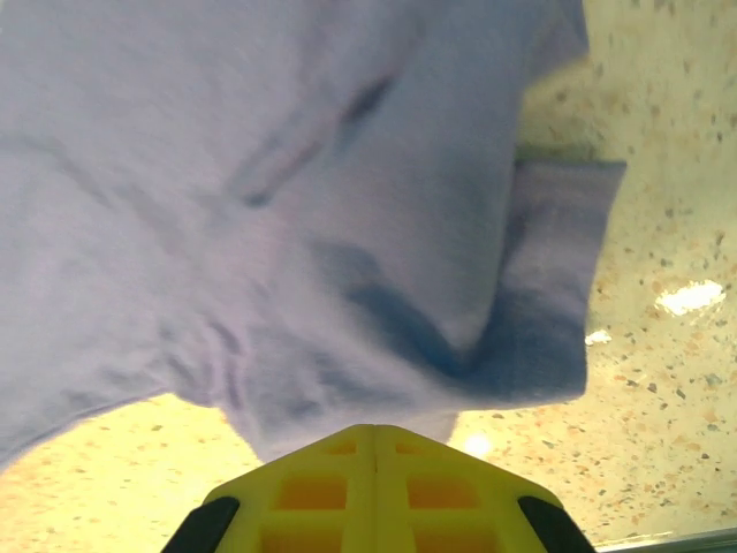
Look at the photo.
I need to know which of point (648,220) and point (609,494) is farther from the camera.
point (609,494)
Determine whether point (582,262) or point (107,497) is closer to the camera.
point (582,262)
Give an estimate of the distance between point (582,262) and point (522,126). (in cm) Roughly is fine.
roughly 4 centimetres
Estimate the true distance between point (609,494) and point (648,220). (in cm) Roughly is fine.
roughly 9 centimetres
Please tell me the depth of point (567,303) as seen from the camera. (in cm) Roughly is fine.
roughly 14 centimetres
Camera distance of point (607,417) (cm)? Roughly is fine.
roughly 14 centimetres
